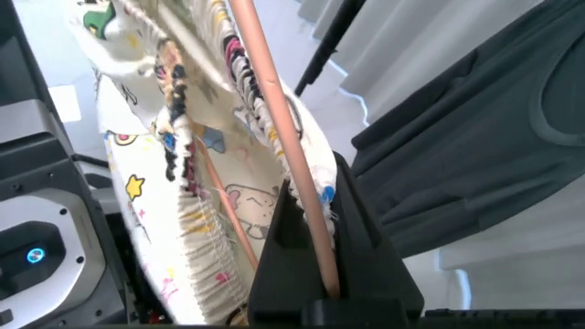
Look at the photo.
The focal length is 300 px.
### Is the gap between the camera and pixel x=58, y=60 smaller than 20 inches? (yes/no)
No.

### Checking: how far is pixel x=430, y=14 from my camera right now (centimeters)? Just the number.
116.5

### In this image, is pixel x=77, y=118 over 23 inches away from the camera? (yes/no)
Yes.

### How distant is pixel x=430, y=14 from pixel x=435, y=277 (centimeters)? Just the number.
113.2

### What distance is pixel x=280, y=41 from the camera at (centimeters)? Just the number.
158.5

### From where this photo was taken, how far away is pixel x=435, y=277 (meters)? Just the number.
1.325

